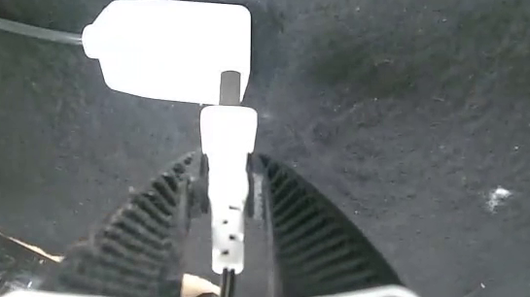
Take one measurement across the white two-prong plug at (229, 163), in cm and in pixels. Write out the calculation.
Physical size ~ 4.8 cm
Endpoints: (229, 106), (229, 269)
Size in the image = 269 - 106 = 163 px
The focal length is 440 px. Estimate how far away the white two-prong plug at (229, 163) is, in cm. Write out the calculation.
Depth = focal length * physical size / size in the image = 440 * 4.8 / 163 = 13.0 cm
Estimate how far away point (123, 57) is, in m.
0.135
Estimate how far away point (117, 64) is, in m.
0.137
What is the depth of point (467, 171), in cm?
17.9
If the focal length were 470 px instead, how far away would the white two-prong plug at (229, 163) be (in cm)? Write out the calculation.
Depth = focal length * physical size / size in the image = 470 * 4.8 / 163 = 13.8 cm
